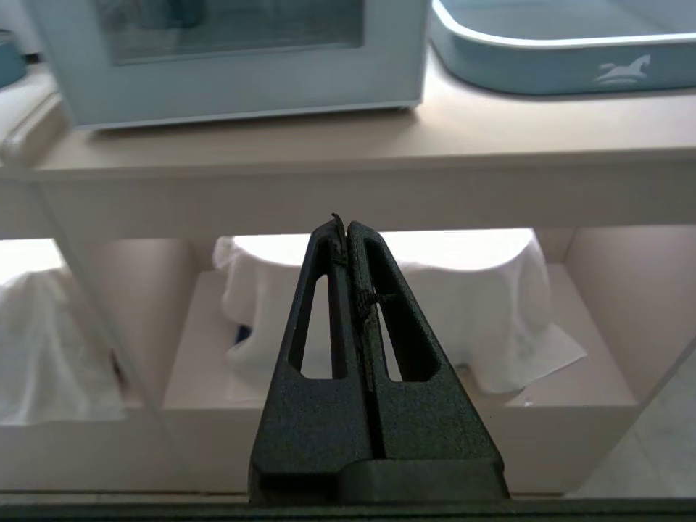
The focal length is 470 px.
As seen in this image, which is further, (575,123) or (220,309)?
(220,309)

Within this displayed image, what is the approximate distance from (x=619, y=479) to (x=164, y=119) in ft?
4.11

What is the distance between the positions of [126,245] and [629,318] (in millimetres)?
846

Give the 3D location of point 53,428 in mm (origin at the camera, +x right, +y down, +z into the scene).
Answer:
(-559, 317, 851)

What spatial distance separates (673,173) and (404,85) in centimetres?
28.4

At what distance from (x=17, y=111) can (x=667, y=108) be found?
0.76 meters

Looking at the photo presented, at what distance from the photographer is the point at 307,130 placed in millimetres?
512

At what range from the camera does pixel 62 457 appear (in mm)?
935

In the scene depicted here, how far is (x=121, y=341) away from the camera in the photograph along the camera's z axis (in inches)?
26.68

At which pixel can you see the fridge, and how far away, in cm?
[247,87], 48.7 cm

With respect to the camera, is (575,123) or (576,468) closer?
(575,123)

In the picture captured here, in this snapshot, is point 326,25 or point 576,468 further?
point 576,468

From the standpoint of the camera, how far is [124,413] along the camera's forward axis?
2.666 ft

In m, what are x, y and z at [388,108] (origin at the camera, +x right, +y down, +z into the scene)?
(0.044, -0.173, 0.545)

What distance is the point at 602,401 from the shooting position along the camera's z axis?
854 millimetres

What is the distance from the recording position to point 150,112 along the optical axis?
1.610 feet

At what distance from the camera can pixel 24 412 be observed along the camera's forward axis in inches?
31.29

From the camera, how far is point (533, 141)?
0.49m
